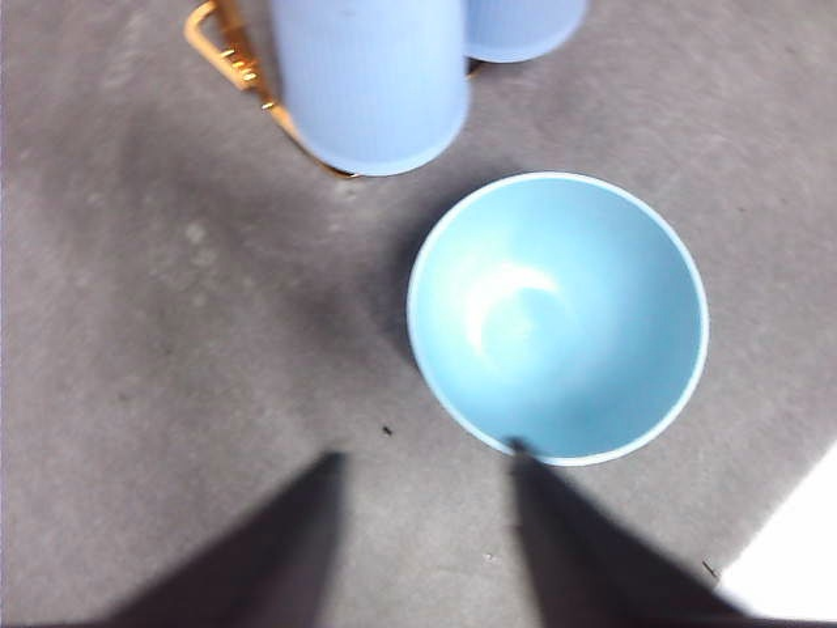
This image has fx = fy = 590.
the bowl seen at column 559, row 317 left or right of hand = right
approach-axis distance from the fingertips to the bowl = 172 mm
